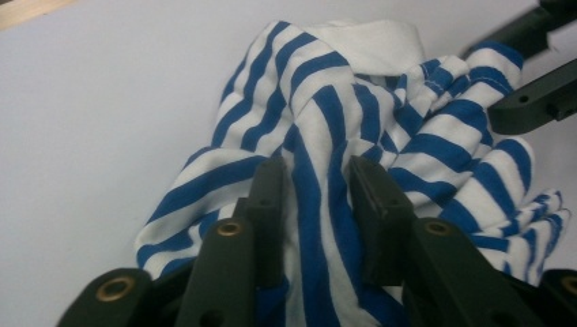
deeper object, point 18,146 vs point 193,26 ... point 193,26
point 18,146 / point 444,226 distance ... 0.204 metres
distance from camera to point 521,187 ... 0.091 metres
